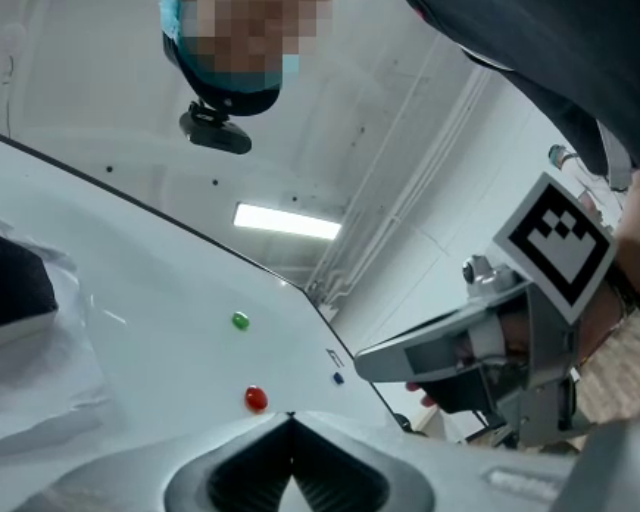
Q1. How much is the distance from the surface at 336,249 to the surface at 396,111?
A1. around 2.29 meters

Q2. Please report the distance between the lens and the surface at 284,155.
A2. around 2.59 meters

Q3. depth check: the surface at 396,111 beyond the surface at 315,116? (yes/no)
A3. yes

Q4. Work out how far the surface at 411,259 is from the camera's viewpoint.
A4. around 3.14 meters

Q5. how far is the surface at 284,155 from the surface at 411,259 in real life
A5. around 2.16 meters

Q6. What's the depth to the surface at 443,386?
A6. around 0.15 meters

